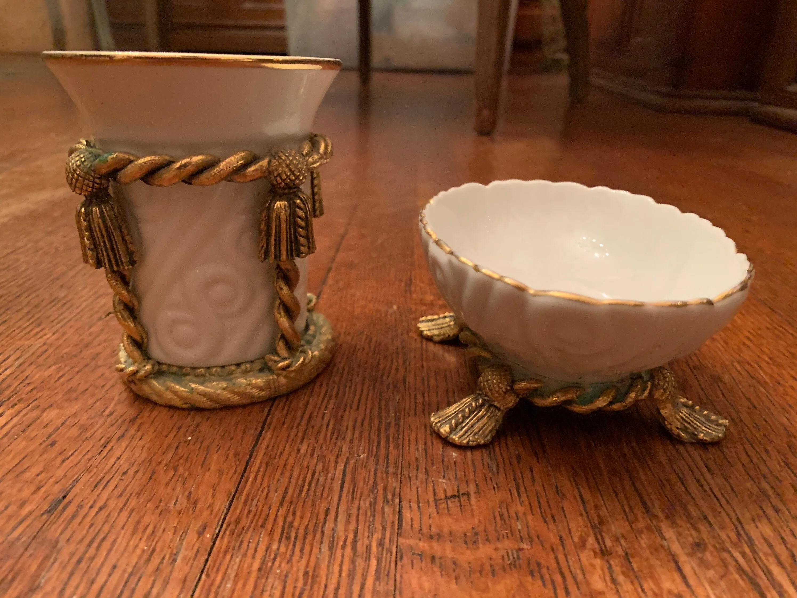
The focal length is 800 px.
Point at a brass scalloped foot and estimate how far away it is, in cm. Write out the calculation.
Pixel: (684, 412)
Opposite edges: (651, 372), (715, 442)
Apparent span = sqrt((715 - 651)^2 + (442 - 372)^2) = 95 px
Physical span: about 3.0 cm
Depth = focal length * physical span / apparent span = 800 * 3.0 / 95 = 25.3 cm
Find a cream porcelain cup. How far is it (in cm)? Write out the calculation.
Pixel: (188, 219)
Opposite edges: (183, 54), (219, 365)
Apparent span = sqrt((219 - 183)^2 + (365 - 54)^2) = 313 px
Physical span: about 9.5 cm
Depth = focal length * physical span / apparent span = 800 * 9.5 / 313 = 24.3 cm
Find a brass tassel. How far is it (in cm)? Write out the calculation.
Pixel: (104, 233)
Opposite edges: (91, 193), (117, 271)
Apparent span = sqrt((117 - 91)^2 + (271 - 193)^2) = 82 px
Physical span: about 2.5 cm
Depth = focal length * physical span / apparent span = 800 * 2.5 / 82 = 24.4 cm
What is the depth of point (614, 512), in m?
0.23
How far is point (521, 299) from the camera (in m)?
0.22
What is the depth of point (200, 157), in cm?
23.1
